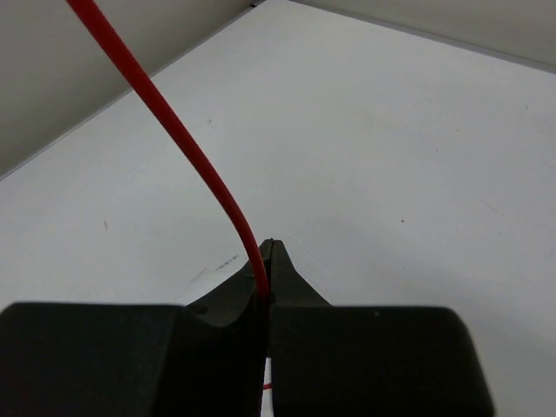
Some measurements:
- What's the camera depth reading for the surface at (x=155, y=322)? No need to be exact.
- 3 centimetres
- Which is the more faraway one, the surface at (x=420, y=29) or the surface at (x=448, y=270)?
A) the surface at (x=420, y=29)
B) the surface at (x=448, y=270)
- A
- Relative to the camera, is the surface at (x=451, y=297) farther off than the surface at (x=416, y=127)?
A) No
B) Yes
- A
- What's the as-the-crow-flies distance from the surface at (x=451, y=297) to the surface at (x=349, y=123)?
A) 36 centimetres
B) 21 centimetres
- B
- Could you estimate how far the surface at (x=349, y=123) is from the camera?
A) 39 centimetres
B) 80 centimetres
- A
